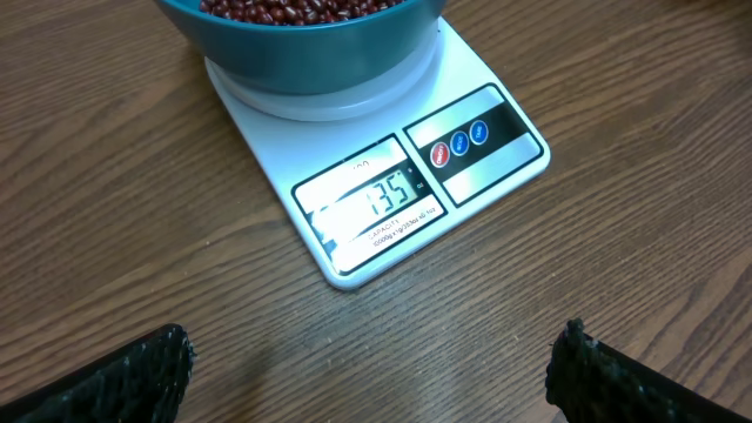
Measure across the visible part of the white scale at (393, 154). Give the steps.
True size ≈ 14.9 cm
Edge pixels: (270, 180), (477, 56)
Size in pixels = √((477 - 270)² + (180 - 56)²) = 241 px
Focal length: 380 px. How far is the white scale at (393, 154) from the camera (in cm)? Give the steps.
Depth = focal length · true size / size in pixels = 380 · 14.9 / 241 = 23.5 cm
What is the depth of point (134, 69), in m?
0.256
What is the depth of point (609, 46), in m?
0.279
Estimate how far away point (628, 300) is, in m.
0.210
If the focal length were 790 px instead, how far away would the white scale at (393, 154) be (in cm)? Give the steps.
Depth = focal length · true size / size in pixels = 790 · 14.9 / 241 = 48.8 cm
